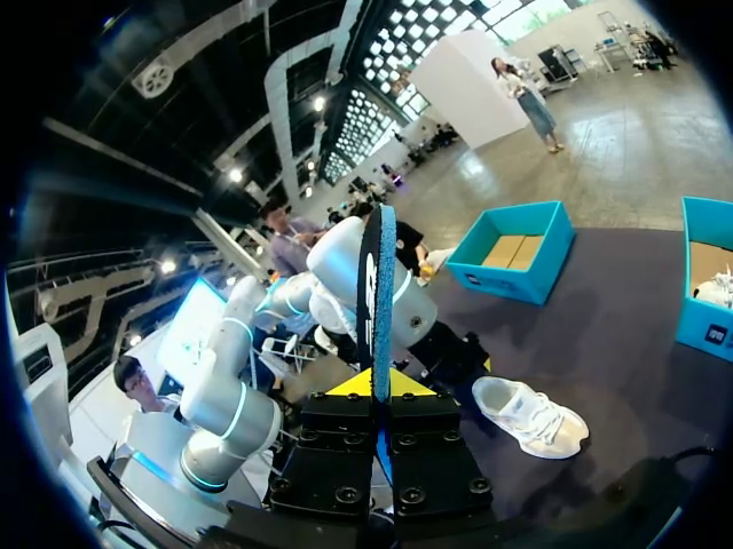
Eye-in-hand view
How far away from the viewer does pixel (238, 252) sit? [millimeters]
5674 mm

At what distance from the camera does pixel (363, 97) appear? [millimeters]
5895 mm

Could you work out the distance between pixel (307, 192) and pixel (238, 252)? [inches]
115.0 in

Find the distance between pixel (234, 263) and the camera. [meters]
6.004 m

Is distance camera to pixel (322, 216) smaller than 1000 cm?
yep

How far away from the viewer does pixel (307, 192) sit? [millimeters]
7118 mm

